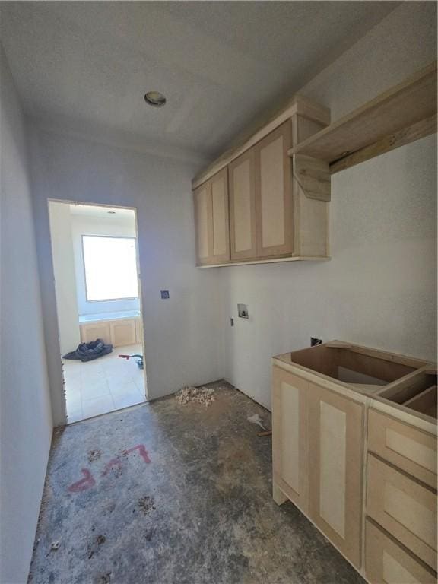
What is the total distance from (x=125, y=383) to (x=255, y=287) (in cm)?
217

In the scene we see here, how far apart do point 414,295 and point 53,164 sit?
9.56 feet

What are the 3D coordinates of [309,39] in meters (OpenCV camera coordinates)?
(0.52, -1.47, 1.41)

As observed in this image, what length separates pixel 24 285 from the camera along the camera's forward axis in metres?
1.57

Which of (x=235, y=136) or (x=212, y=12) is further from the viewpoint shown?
(x=235, y=136)

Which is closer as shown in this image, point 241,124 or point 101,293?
point 241,124

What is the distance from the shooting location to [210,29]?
1328 mm

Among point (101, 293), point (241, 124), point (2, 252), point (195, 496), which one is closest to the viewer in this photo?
point (2, 252)

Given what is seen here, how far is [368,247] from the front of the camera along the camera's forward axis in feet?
4.83

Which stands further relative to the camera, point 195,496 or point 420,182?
point 195,496

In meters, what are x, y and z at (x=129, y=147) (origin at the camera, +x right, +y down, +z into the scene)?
(-0.91, -1.47, 2.46)

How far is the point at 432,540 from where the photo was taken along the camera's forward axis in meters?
0.81

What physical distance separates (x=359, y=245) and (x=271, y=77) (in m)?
1.31

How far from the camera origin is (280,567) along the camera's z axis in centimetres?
116

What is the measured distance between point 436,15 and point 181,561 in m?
2.90

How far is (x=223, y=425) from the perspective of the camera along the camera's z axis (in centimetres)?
224

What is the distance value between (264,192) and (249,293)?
1105mm

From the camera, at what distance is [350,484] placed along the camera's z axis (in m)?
1.05

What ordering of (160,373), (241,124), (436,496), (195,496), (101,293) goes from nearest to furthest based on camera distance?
(436,496)
(195,496)
(241,124)
(160,373)
(101,293)

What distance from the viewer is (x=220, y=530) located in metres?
1.34

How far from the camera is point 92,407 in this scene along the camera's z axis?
266 cm

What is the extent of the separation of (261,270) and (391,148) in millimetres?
1315

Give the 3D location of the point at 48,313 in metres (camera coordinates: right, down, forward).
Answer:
(-1.57, 0.20, 2.23)
